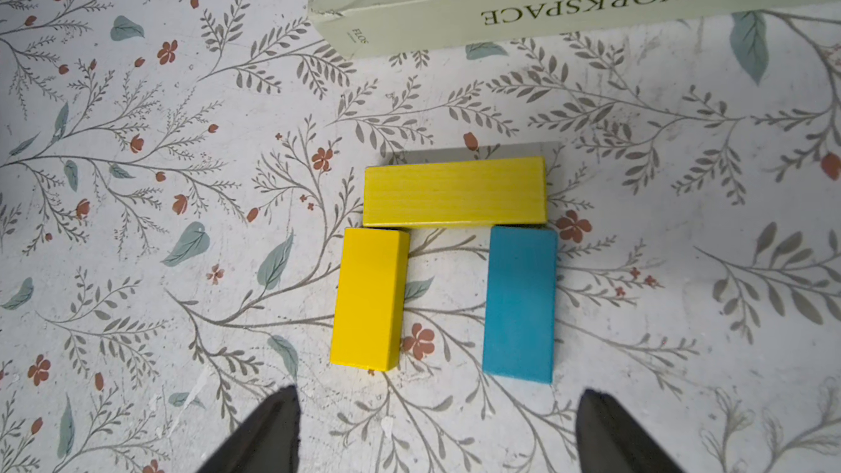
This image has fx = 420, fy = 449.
is the yellow block @ x=480, y=192 thinner than 0.07 m across
(Y/N)

Y.

How far should the jaws open to grab the teal block @ x=521, y=273?

0.029 m.

From the camera, how far is the yellow block @ x=480, y=192?

0.199 m.

Give an estimate of the overall length of the yellow block @ x=480, y=192.

0.089 m.

What depth would a depth sensor at the camera report for the teal block @ x=521, y=273?

0.187 m.

